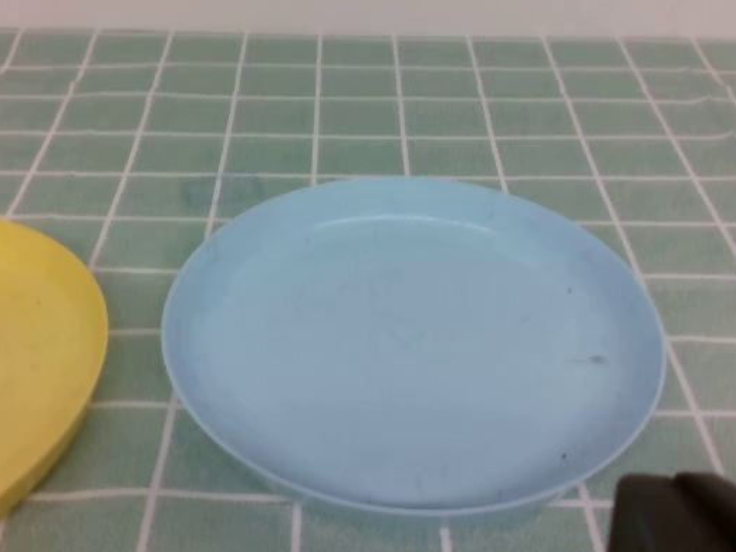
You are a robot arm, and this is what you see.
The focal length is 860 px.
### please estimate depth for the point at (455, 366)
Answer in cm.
33.5 cm

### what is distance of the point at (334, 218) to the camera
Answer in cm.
39.8 cm

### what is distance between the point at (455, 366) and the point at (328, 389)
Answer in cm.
5.1 cm

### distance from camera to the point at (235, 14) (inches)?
20.8 in

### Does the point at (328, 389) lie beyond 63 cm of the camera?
Nope

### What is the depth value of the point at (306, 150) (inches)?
17.6 in

